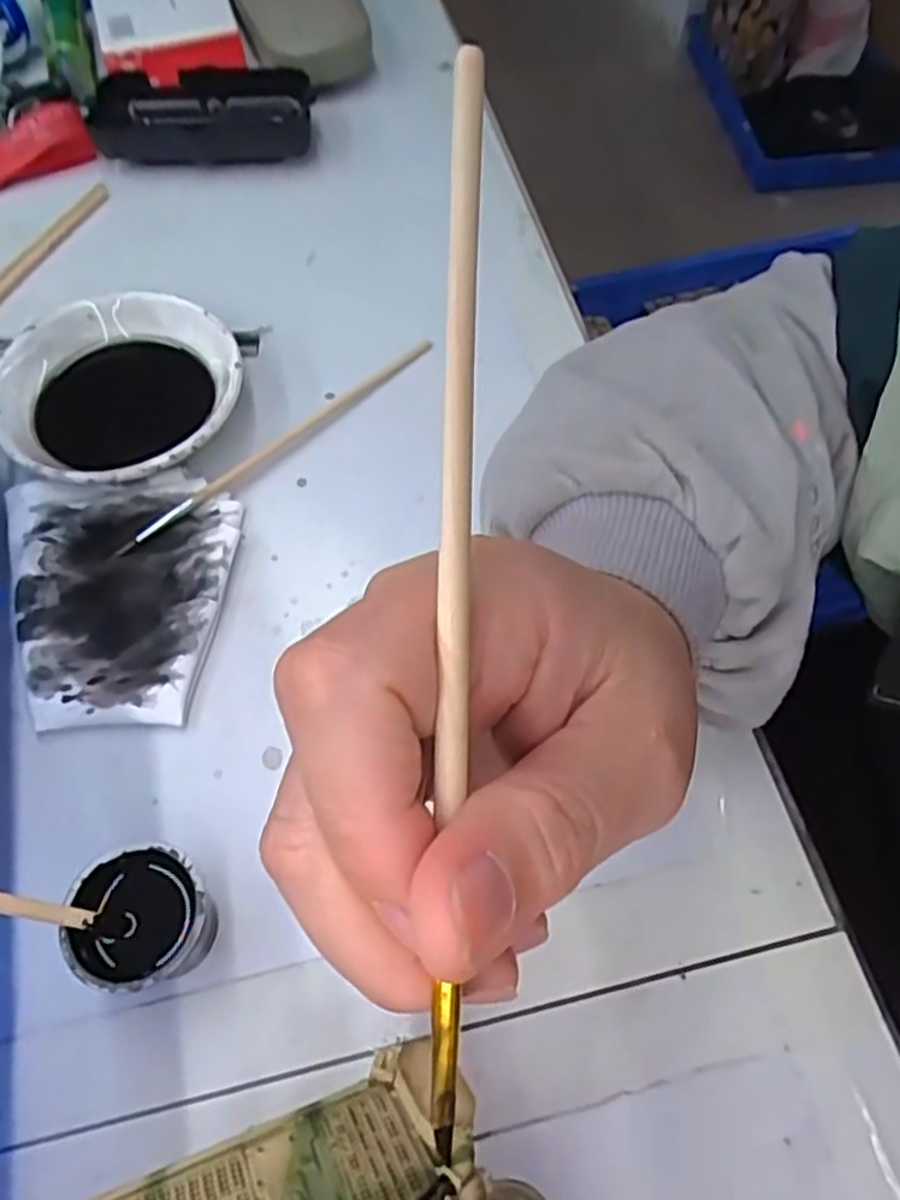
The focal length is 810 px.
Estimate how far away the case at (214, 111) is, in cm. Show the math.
Edge pixels: (86, 116), (311, 116)
Actual span across the view ≈ 11.4 cm
Span in the image = 311 − 86 = 225 px
Distance = focal length × actual span ÷ span in the image = 810 × 11.4 ÷ 225 = 41.0 cm
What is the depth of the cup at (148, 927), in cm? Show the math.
Edge pixels: (58, 931), (217, 931)
Actual span across the view ≈ 4.6 cm
Span in the image = 217 − 58 = 159 px
Distance = focal length × actual span ÷ span in the image = 810 × 4.6 ÷ 159 = 23.4 cm
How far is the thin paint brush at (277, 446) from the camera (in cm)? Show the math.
Edge pixels: (119, 556), (432, 343)
Actual span across the view ≈ 15.4 cm
Span in the image = √((432 − 119)² + (556 − 343)²) = 379 px
Distance = focal length × actual span ÷ span in the image = 810 × 15.4 ÷ 379 = 32.9 cm
